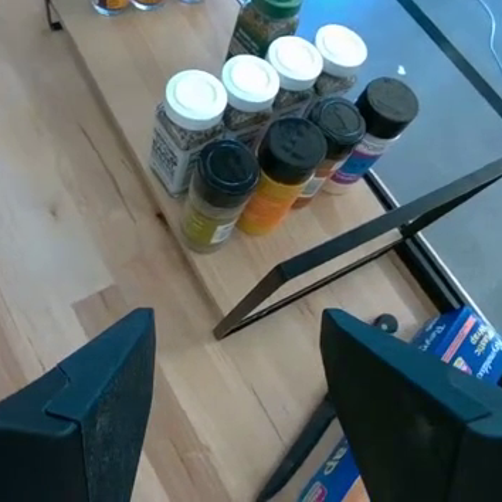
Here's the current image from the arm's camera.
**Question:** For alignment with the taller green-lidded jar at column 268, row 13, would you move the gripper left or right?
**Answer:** Right.

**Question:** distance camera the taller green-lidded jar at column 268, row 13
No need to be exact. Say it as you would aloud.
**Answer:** Thirty-nine centimetres.

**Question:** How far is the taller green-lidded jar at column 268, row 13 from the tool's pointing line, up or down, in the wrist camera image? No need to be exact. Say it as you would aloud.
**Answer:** Eleven centimetres up.

